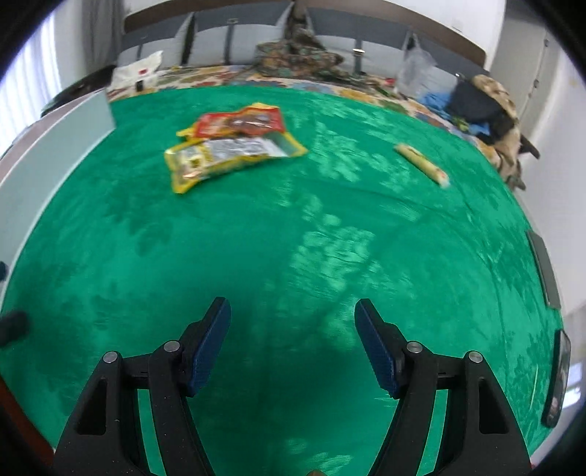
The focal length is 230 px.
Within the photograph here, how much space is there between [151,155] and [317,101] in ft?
1.117

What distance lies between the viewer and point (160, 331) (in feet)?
0.444

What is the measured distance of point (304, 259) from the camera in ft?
0.597

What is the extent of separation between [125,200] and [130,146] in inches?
5.68

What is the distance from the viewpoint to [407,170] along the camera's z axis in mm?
282

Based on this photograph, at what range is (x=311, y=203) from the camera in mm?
219

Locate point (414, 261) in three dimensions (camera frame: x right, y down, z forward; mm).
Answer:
(118, 18, 190)

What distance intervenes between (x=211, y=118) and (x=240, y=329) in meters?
0.273

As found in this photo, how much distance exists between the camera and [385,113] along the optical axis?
1.376ft

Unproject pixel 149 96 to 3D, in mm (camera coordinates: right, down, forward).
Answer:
(-378, -397, 431)

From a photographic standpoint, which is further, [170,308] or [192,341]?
[170,308]

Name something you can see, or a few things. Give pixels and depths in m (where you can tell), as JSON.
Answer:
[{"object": "white box wall", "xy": [44, 154]}, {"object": "thin snack stick", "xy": [421, 163], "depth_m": 0.282}]

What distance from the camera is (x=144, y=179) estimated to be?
22.6 cm

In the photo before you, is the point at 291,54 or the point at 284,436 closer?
the point at 284,436

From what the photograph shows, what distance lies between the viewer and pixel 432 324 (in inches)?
6.08

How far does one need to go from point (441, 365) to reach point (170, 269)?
0.615 ft

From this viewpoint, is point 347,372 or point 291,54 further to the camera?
point 291,54

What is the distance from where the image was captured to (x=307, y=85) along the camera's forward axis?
0.695 meters
